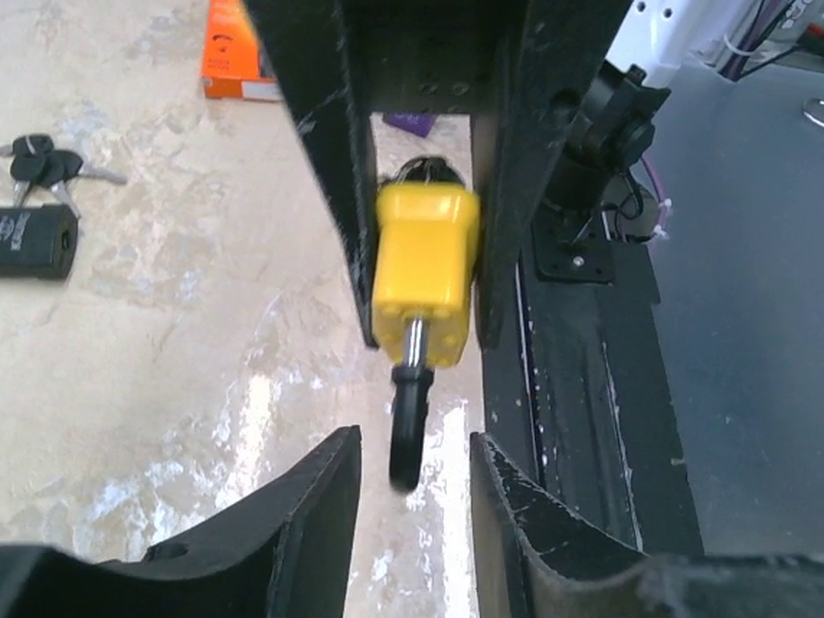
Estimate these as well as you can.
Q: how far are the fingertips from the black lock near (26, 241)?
14.9 inches
